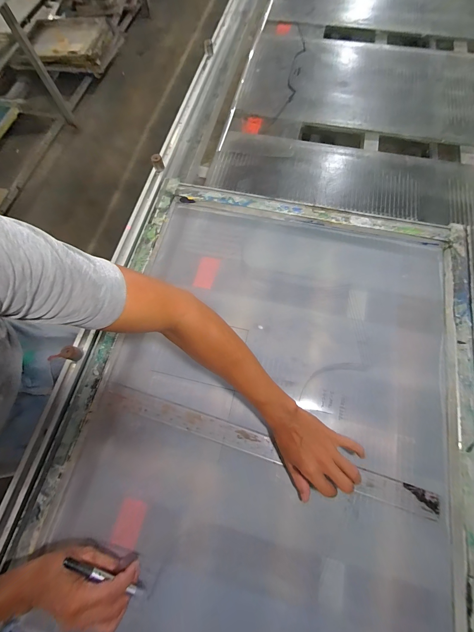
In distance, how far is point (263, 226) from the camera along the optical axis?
1.883ft

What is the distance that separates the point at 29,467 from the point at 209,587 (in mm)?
336

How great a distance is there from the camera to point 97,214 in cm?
130.0

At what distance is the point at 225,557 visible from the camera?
0.401 m

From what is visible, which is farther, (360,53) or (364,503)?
(360,53)

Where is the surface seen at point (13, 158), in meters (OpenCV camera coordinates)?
(-1.350, -0.949, 1.545)

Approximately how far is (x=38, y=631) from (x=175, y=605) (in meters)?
0.187

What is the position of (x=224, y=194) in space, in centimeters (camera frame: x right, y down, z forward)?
(-2.8, -27.4, 57.8)

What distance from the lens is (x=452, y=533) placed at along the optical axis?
39.3 centimetres

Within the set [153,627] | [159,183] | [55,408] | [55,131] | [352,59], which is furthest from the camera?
[55,131]

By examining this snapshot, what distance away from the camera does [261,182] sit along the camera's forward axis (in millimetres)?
614

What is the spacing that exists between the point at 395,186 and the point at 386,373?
446mm

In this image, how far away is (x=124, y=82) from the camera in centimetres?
173.0

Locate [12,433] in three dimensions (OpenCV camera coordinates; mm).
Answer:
(-438, 229, 500)

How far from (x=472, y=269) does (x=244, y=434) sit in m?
0.547

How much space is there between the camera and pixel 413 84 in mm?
705

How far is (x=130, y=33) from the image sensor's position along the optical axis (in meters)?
1.901

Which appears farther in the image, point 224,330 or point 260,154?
point 260,154

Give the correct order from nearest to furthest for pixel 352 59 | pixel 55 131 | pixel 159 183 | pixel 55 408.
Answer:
pixel 55 408 < pixel 159 183 < pixel 352 59 < pixel 55 131

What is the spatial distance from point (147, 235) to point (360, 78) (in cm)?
76.3

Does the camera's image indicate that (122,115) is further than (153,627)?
Yes

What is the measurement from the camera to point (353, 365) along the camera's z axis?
474mm

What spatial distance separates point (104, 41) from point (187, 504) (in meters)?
2.455
